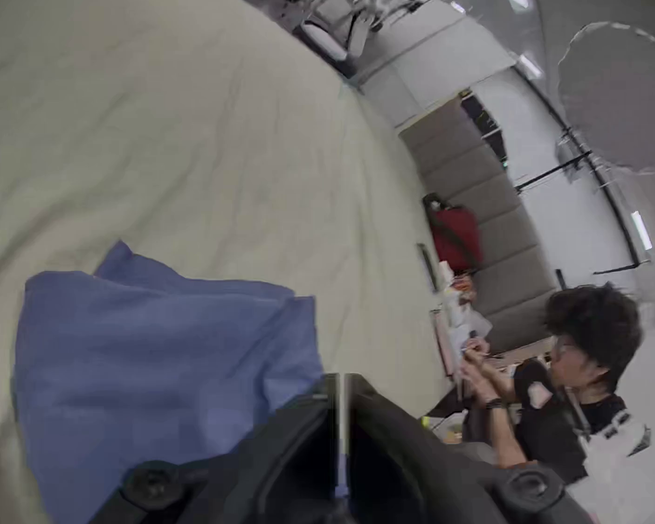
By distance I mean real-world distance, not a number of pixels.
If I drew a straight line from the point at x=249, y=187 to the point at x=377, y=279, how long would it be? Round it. approximately 26 cm
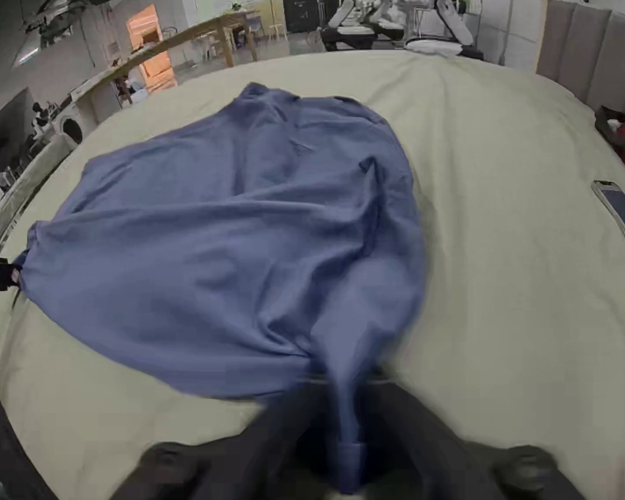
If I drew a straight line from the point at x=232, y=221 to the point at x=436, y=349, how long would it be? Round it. approximately 15 cm
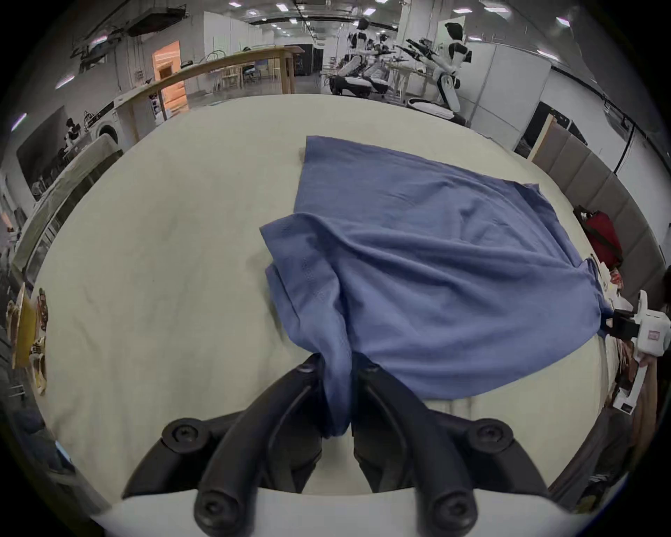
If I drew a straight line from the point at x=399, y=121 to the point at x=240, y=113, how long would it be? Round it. approximately 46 cm
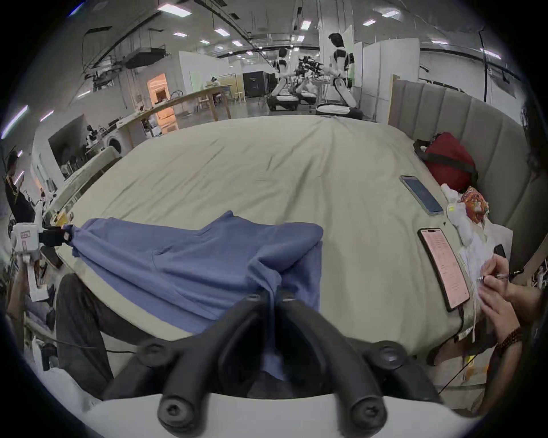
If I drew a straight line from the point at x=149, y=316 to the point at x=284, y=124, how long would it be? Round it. approximately 85 cm
